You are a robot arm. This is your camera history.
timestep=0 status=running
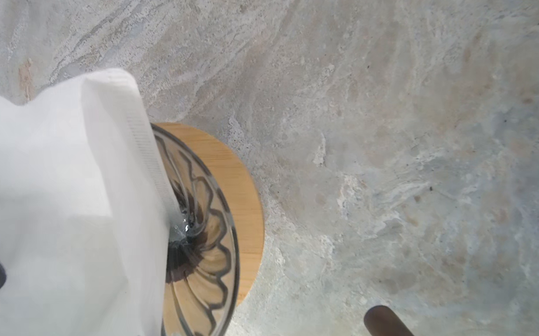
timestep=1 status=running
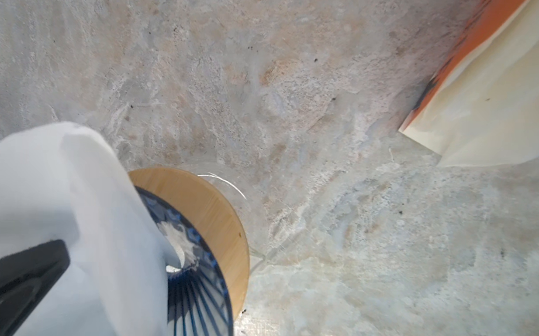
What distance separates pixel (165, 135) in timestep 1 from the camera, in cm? 26.5
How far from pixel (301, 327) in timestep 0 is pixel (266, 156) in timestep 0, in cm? 14.8
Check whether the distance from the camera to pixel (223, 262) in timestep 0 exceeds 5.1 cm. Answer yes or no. yes
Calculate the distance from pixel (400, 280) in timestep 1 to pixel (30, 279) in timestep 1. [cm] 27.3
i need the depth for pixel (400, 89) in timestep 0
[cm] 26.5
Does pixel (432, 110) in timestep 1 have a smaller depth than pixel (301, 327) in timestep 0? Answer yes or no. yes
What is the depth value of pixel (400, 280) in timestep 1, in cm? 27.5
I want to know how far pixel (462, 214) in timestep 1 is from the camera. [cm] 27.4
